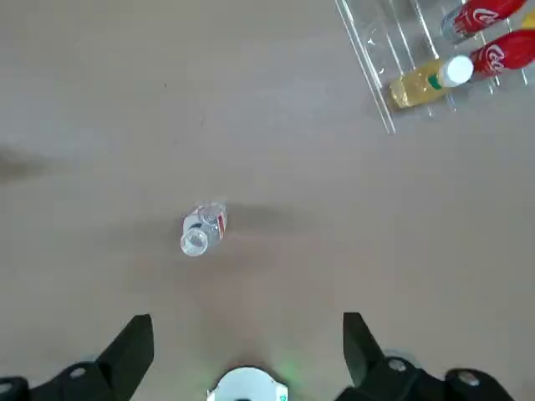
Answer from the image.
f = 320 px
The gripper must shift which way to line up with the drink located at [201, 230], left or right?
Left
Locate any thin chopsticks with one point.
Thin chopsticks not found
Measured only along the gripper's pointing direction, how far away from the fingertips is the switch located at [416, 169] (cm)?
Not in this picture
